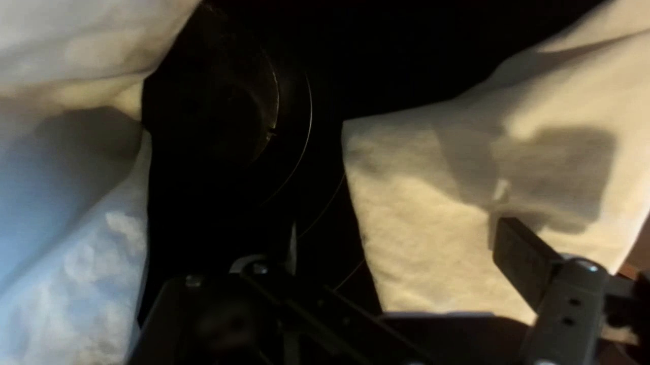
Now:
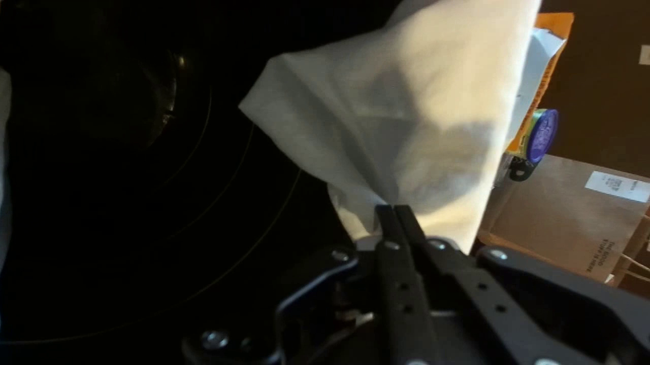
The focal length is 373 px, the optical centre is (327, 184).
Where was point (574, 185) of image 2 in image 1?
out of view
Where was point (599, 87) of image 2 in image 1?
out of view
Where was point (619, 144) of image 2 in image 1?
out of view
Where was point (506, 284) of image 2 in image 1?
on the gripper
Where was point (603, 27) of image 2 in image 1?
out of view
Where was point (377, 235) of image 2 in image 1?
on the gripper
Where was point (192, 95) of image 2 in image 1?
[294, 114]
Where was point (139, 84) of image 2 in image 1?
[248, 105]
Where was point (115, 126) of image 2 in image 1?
[226, 144]
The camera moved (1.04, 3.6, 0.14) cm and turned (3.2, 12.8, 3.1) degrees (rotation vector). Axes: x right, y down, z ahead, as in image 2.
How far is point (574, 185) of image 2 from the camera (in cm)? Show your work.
Match in image 1: out of view, so can't triangulate
Estimated depth: about 70.1 cm
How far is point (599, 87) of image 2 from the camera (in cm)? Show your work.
Match in image 1: out of view, so can't triangulate
Estimated depth: about 121.9 cm
